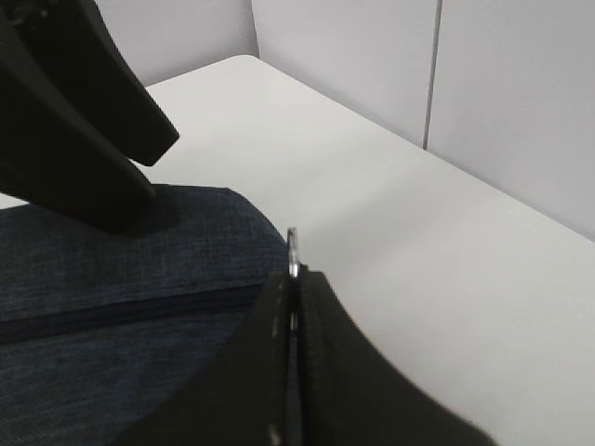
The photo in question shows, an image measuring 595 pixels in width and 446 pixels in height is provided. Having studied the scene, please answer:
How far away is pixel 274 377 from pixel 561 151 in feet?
1.312

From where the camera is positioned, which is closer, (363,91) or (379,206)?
(379,206)

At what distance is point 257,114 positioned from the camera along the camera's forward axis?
63.9 centimetres

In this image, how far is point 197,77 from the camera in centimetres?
76.6

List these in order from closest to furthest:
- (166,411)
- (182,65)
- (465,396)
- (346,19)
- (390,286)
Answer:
(166,411)
(465,396)
(390,286)
(346,19)
(182,65)

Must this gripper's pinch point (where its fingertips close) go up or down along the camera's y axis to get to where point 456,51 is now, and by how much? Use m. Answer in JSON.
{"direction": "up", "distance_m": 0.173}

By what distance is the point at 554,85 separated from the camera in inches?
14.59

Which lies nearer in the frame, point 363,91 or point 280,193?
point 280,193

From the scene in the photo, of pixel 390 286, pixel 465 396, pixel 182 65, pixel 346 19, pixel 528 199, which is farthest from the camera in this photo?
pixel 182 65

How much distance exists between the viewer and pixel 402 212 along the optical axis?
447mm

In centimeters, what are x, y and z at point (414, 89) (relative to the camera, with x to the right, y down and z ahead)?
(12.8, -13.0, 51.2)

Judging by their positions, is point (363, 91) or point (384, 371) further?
point (363, 91)

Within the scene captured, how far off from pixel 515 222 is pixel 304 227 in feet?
0.639

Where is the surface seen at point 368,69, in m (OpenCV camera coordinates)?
(0.085, -0.170, 0.567)

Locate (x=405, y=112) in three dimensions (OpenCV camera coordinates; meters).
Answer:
(0.126, -0.111, 0.543)

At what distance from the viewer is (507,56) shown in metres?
0.395

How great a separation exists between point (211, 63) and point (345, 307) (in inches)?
23.33

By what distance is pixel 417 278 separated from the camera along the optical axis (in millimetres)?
378

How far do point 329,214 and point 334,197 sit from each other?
0.090ft

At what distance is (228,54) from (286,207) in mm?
460

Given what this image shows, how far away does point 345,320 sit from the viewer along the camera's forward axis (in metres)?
0.091

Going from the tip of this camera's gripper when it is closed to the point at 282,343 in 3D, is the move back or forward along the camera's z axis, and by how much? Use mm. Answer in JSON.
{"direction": "back", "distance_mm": 38}

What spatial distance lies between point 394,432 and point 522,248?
38.4 centimetres

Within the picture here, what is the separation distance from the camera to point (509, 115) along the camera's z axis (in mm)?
421

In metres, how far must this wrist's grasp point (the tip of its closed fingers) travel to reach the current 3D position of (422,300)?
0.262

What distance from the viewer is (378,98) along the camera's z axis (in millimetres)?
575

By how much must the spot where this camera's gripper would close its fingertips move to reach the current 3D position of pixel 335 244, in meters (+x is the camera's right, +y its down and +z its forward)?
(0.034, 0.010, 0.300)
